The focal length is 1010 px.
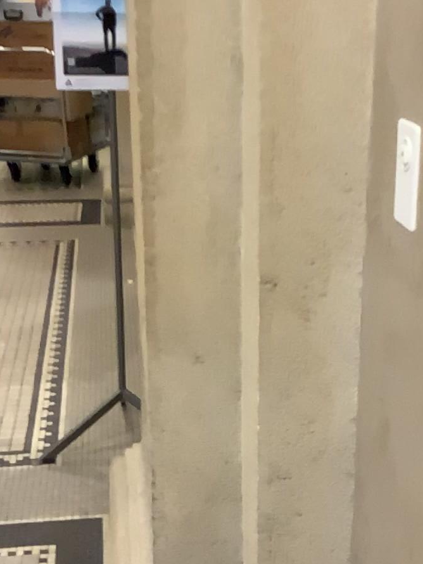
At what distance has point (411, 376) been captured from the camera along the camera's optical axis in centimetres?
141

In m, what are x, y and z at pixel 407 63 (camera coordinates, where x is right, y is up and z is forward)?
(0.27, 0.30, 1.37)

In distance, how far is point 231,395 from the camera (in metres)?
1.87

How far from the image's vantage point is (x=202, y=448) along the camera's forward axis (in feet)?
6.22

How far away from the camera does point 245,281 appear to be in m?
1.69

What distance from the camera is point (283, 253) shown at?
1.61 meters

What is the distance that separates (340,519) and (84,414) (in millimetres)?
1673

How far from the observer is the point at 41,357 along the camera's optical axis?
3.83 meters

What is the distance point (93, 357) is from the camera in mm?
3606

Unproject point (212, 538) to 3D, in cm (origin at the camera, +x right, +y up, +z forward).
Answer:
(0, -50, 196)

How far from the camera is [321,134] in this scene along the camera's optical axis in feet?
5.15

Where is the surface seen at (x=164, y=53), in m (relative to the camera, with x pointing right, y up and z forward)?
(-0.08, 0.38, 1.68)

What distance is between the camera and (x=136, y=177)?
5.77 feet
